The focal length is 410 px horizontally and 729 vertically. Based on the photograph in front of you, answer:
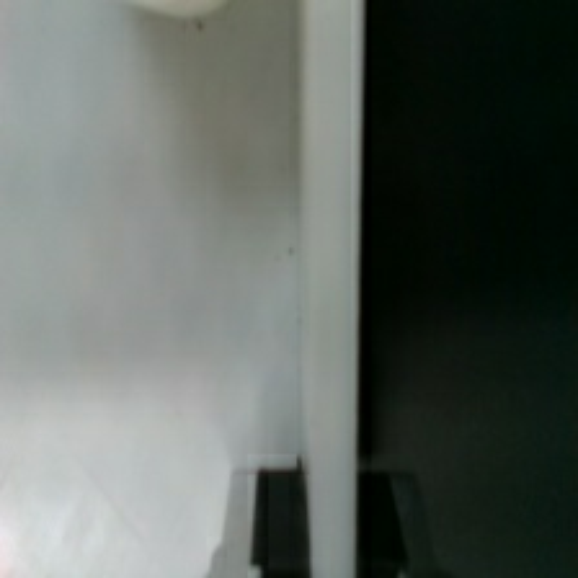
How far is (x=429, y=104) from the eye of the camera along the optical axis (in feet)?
0.272

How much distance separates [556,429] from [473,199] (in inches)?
1.53

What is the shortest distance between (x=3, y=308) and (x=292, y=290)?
2.73 inches

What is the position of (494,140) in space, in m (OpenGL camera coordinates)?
(0.042, 0.017, -0.085)

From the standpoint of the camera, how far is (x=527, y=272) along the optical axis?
0.295ft

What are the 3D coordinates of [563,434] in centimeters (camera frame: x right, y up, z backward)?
(6.4, -2.0, -9.7)

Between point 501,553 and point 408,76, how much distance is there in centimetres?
7.0

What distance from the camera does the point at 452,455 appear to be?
97 mm

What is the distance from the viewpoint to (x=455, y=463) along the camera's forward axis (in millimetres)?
97

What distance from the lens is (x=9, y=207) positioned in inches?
3.71

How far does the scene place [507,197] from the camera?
3.42 inches

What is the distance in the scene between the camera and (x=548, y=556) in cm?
10.2

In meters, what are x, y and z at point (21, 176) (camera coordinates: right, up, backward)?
(-0.062, 0.014, -0.093)

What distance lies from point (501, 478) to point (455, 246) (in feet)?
0.117

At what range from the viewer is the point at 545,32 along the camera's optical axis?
8.2 centimetres

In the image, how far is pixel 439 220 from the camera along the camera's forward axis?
0.087m

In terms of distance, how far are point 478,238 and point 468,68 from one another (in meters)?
0.020

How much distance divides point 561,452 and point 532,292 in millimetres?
25
